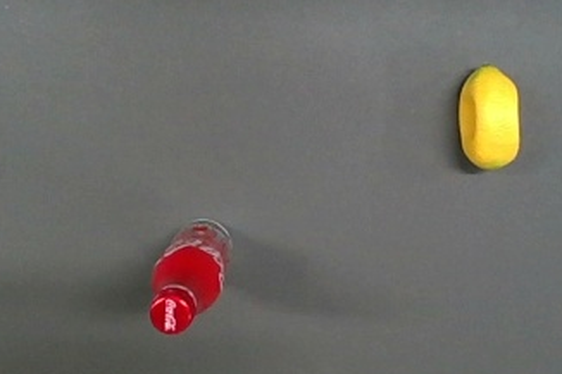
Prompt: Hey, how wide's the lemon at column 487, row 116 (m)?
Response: about 0.055 meters

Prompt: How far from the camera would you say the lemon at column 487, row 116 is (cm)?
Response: about 54.4 centimeters

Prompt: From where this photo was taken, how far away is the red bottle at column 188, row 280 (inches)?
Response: about 17.9 inches

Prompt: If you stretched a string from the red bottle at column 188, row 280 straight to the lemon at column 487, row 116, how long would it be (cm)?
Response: about 27.7 centimeters

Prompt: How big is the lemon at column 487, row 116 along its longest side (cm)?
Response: about 8.7 centimeters

